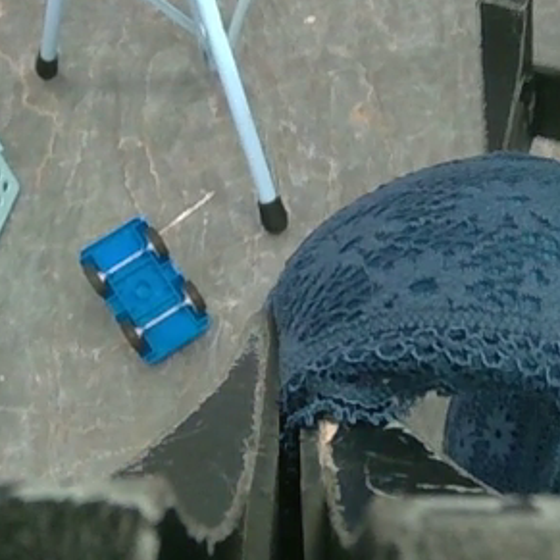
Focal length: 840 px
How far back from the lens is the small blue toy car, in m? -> 0.574
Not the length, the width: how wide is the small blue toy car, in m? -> 0.052
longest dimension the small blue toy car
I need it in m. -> 0.094
